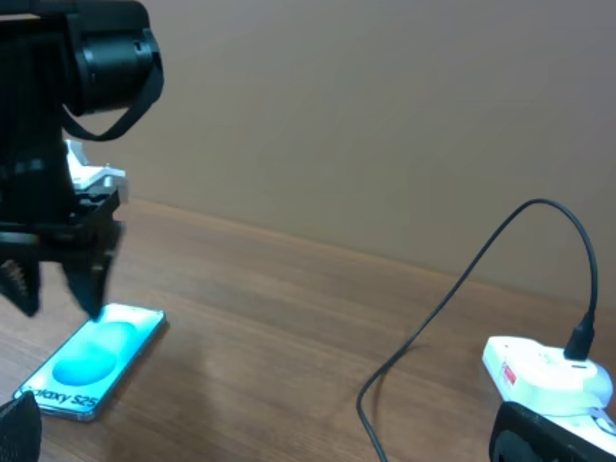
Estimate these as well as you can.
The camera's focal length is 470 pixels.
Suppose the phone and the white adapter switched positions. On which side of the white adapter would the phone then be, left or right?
Right

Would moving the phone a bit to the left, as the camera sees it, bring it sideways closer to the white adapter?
No

